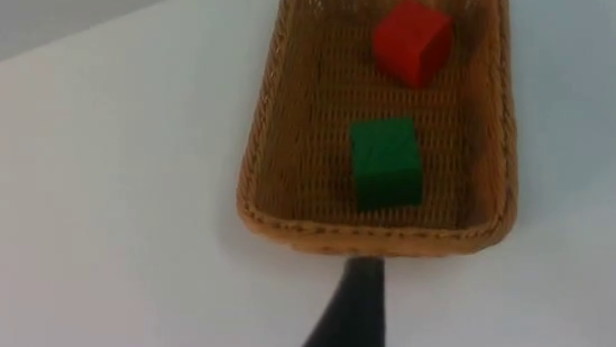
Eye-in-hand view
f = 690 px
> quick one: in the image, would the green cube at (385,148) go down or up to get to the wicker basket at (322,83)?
up
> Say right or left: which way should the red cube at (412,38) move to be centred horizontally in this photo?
left
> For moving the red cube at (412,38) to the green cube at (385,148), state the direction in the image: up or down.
down
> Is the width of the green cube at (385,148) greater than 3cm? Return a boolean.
true
